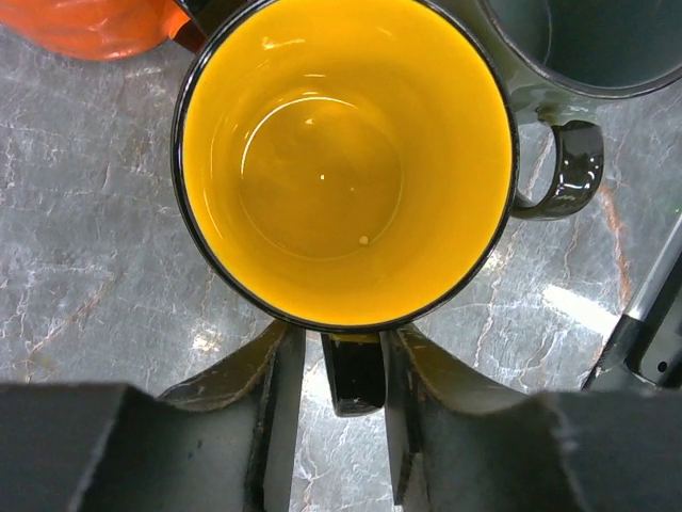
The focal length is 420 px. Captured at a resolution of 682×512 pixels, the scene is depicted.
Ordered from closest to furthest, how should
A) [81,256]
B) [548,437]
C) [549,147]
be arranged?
1. [548,437]
2. [81,256]
3. [549,147]

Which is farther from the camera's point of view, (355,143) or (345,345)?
(355,143)

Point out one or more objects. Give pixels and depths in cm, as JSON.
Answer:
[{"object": "yellow mug", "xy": [346, 160], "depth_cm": 16.5}, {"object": "dark green mug", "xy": [554, 44], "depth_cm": 18.8}]

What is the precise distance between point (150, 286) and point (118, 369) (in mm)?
40

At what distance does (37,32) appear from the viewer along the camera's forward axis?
13.6 centimetres

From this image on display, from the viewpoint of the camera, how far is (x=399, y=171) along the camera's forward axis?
161 millimetres

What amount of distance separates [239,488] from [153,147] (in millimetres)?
151

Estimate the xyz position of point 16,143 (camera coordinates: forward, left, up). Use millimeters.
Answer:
(162, 130, 45)

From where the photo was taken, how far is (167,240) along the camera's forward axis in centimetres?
17.8

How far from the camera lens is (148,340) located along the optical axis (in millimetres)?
182

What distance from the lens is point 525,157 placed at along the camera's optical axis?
20.2cm

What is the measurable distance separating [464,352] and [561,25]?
0.16 metres

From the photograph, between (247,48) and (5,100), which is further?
(5,100)

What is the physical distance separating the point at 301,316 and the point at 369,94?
3.32 inches

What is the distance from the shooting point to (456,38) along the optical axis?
10.0 cm

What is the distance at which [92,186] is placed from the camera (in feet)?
0.56

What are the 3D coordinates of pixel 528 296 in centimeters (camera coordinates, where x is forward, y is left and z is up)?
(21.2, -9.3, -1.9)

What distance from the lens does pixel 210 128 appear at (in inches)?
4.36
